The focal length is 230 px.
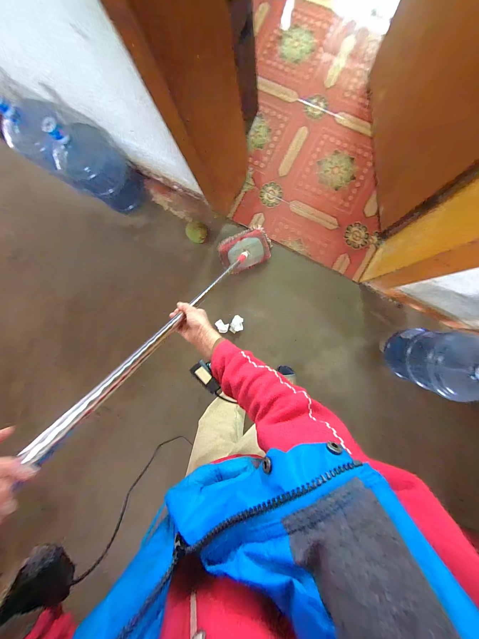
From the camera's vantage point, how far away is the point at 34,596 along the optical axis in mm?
253

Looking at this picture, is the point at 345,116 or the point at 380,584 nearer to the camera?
the point at 380,584

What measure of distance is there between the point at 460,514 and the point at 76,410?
180.3 centimetres

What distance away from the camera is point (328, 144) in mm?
1249

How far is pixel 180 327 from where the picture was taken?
55.1 cm

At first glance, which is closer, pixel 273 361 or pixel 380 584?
pixel 380 584

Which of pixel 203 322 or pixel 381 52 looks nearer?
pixel 203 322

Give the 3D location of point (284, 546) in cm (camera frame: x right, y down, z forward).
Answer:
(2.8, 14.4, 14.6)

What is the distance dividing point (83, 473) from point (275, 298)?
4.766ft

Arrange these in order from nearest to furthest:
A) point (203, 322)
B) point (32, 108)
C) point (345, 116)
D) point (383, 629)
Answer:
point (383, 629) < point (203, 322) < point (32, 108) < point (345, 116)

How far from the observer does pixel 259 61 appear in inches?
52.53

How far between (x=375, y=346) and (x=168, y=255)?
4.490 ft

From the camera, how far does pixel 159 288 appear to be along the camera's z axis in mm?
1619

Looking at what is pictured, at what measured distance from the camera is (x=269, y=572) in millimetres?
145

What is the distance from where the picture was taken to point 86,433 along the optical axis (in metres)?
1.278

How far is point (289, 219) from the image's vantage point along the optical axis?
127.4cm

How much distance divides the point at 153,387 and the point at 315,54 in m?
2.155

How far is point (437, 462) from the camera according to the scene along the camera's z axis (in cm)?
122.8

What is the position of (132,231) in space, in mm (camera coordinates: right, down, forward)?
(-680, -560, 1458)

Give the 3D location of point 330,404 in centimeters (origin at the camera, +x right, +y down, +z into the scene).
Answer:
(52.7, 48.8, 132.0)

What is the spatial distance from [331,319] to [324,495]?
1242 millimetres

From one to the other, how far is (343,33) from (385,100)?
60.5cm

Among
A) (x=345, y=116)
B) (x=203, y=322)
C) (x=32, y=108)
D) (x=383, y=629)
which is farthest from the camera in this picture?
(x=345, y=116)
